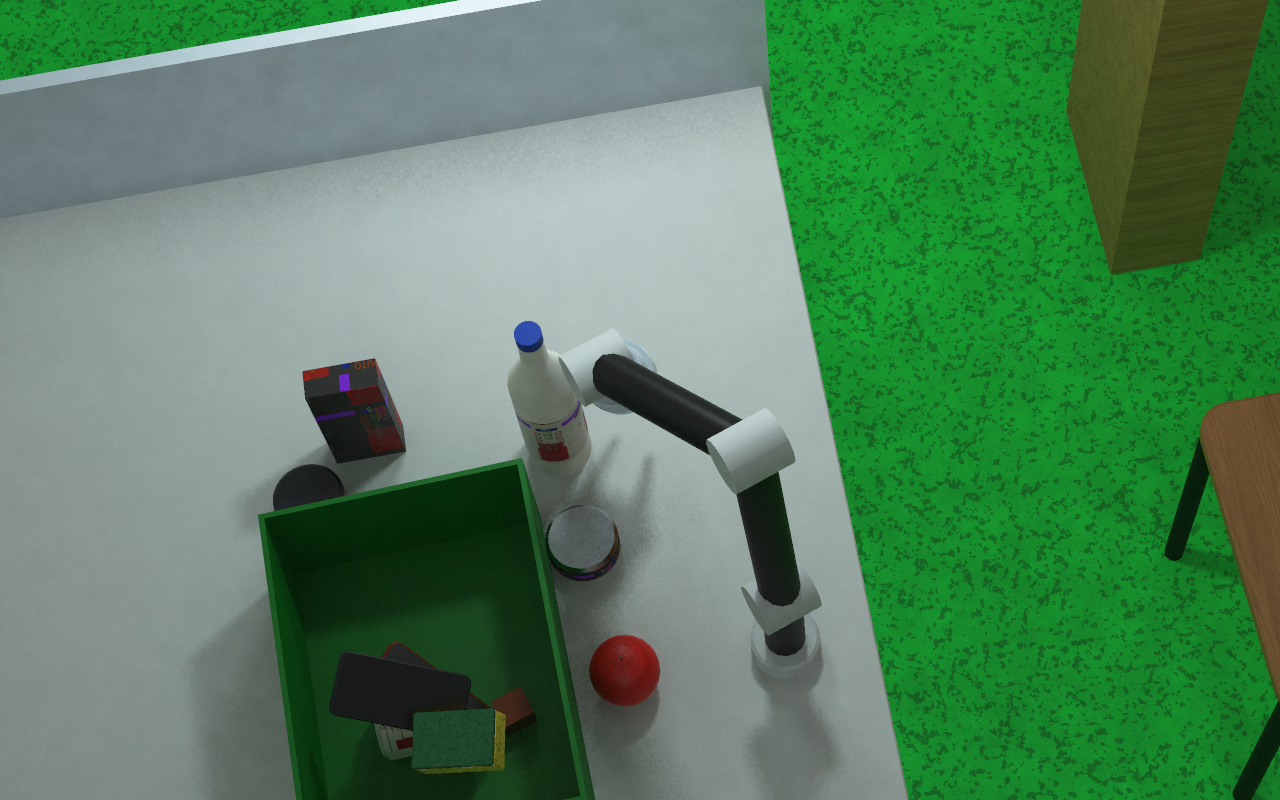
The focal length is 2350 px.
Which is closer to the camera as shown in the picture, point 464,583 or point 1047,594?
point 464,583

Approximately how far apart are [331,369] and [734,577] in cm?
52.0

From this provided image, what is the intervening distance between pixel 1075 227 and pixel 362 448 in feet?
4.828

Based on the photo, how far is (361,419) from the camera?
272.7cm

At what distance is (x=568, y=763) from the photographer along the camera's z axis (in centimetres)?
263.4

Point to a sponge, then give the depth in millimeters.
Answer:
(458,741), 2489 millimeters

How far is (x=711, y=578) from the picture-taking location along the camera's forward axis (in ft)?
8.918

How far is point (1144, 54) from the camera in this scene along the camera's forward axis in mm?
3242

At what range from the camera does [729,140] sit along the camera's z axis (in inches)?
116.96

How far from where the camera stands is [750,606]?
8.333 ft

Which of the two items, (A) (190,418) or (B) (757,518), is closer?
(B) (757,518)

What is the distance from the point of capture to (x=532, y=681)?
2.680 meters

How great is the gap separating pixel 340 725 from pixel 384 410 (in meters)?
0.363

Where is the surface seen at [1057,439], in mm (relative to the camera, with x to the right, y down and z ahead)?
(645, 61, 3633)

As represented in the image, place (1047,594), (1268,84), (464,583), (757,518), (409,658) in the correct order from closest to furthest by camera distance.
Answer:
(757,518), (409,658), (464,583), (1047,594), (1268,84)

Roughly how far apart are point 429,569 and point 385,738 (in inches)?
9.39

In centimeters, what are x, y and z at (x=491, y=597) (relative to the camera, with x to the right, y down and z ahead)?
(-17.2, 22.9, 272.8)

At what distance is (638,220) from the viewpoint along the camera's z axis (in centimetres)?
293.2

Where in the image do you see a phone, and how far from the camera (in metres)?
(393,690), 2.541 metres
